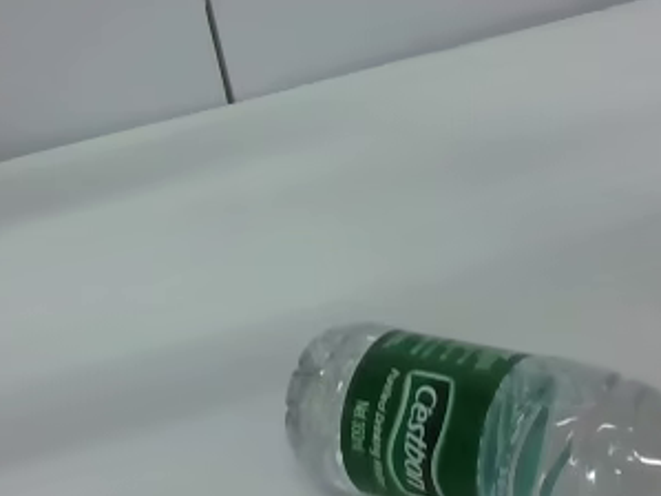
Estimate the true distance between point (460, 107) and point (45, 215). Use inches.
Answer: 10.2 in
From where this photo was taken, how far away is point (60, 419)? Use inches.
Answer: That's 22.6 in.
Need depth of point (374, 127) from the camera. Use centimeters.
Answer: Somewhere near 81.6 cm.
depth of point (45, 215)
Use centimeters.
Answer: About 78.4 cm.
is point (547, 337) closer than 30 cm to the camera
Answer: No
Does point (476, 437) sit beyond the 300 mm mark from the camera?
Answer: Yes
